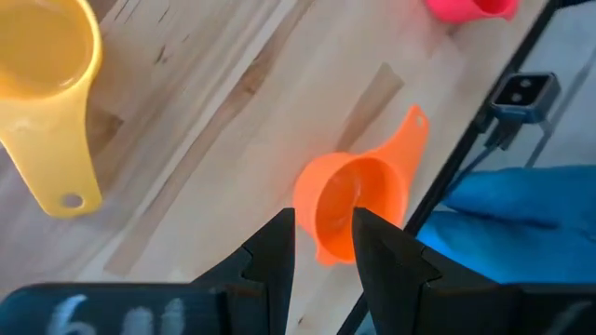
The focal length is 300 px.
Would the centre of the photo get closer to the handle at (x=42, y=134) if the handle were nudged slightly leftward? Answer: no
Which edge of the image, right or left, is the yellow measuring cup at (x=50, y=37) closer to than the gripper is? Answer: left
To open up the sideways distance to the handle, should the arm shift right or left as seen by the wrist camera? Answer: right
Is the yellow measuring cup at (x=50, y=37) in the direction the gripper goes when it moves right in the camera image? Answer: no
